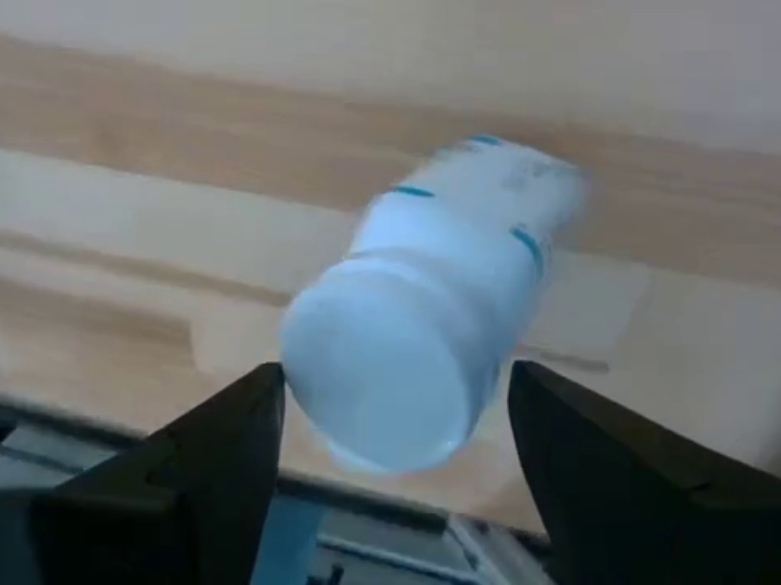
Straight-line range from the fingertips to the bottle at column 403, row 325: 2.7cm.
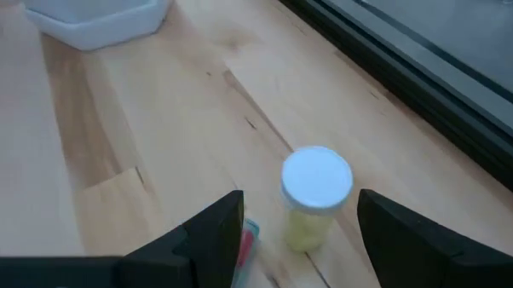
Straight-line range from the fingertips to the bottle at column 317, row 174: 1.6cm.
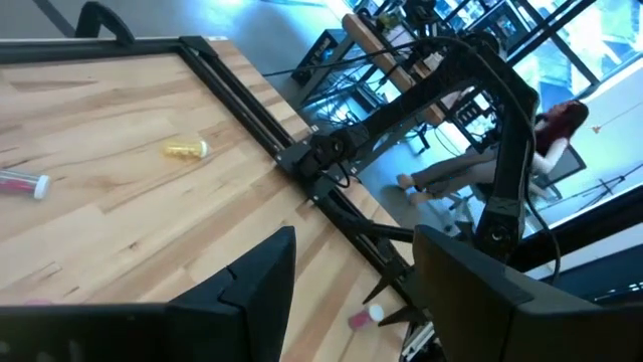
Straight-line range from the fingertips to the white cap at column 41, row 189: 40.4cm.
